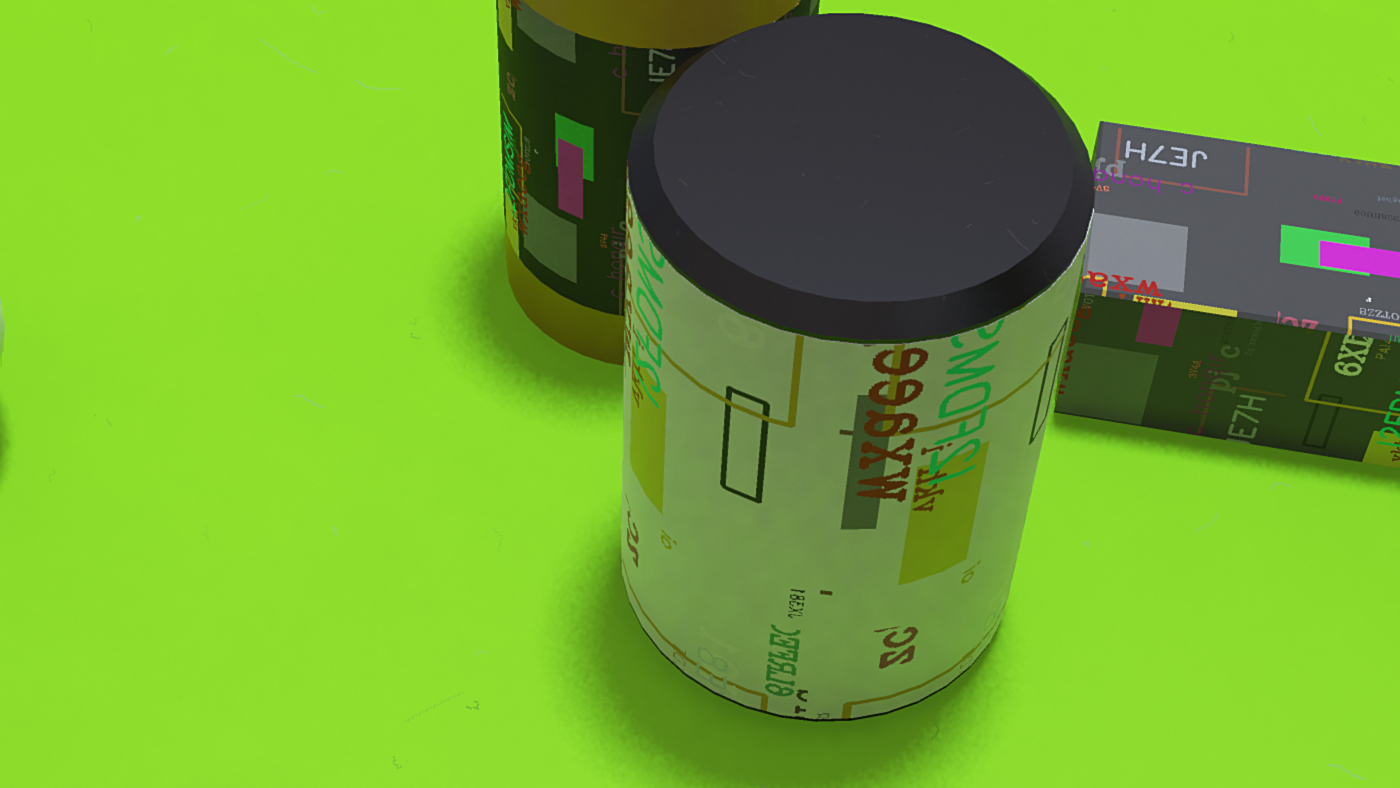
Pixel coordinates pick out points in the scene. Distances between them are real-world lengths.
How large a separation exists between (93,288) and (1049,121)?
219mm

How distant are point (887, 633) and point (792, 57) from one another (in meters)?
0.100

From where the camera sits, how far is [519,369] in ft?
1.608

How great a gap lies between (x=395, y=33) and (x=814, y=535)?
21.7cm

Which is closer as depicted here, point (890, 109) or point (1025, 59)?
point (890, 109)

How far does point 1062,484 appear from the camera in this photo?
18.70 inches

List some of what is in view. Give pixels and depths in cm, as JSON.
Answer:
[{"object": "can", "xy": [840, 355], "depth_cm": 35.8}]

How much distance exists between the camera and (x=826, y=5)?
1.868ft

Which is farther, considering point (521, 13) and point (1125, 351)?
point (1125, 351)

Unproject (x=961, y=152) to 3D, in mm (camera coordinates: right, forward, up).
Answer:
(41, 376, 38)

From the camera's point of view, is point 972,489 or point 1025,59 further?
point 1025,59

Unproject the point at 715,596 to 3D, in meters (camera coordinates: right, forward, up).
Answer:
(0.003, 0.413, -0.035)

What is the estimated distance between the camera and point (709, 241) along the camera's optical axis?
36.1 cm

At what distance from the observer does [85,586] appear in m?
0.451

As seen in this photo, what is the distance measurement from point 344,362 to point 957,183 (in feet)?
0.542

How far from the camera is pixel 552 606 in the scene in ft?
1.480

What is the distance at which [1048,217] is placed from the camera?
0.367 meters

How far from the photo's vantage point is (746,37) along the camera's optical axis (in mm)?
393
